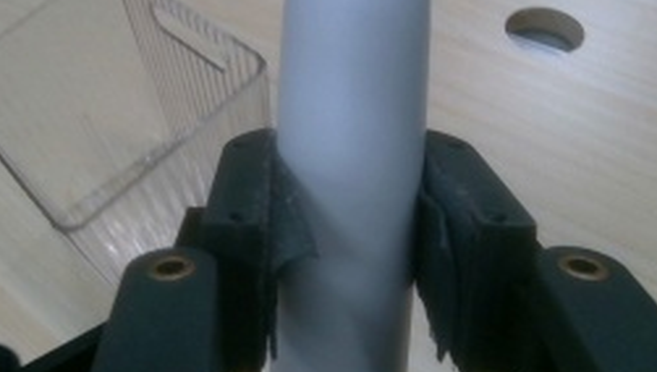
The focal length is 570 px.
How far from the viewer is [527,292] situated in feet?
0.25

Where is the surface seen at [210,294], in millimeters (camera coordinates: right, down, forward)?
(-13, 12, 65)

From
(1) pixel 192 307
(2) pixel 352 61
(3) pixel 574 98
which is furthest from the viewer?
(3) pixel 574 98

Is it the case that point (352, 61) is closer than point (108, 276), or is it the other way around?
point (352, 61)

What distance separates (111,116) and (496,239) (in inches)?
9.96

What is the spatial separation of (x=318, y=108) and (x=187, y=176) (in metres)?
0.12

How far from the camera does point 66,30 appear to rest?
0.24 m

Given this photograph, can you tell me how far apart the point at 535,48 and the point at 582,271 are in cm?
33.4

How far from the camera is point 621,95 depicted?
0.35 meters

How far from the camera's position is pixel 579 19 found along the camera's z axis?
0.39m

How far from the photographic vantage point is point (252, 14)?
1.318 ft

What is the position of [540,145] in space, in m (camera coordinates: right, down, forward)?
(0.118, -0.023, 0.325)

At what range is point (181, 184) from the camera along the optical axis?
0.19m

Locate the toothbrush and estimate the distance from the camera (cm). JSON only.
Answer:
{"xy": [352, 85], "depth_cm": 8.6}

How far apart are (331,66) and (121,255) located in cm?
13.3

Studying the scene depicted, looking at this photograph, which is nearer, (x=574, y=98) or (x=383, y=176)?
(x=383, y=176)

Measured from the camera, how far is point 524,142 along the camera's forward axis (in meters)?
0.33

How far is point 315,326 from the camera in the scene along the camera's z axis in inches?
3.63
